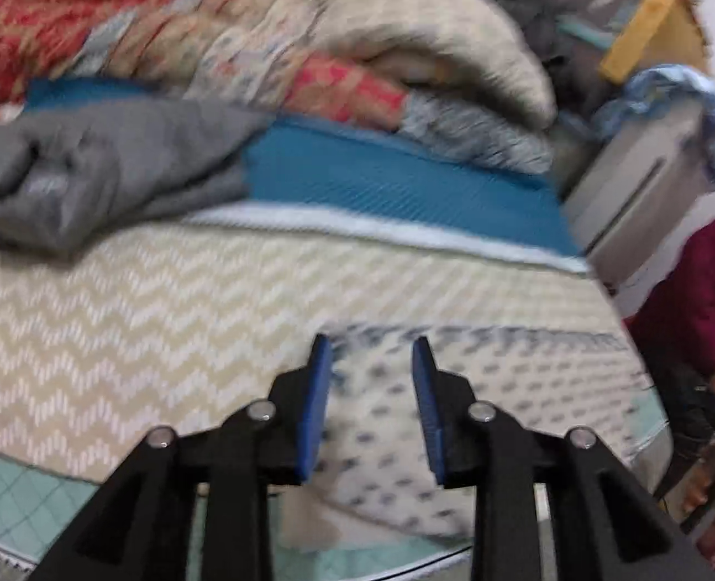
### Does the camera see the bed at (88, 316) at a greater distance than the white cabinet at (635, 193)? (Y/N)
N

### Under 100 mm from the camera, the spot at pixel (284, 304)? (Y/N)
N

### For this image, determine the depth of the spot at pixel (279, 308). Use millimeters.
320

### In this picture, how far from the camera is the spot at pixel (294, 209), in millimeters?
433

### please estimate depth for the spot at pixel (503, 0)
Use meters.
0.669

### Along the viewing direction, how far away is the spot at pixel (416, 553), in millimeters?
196

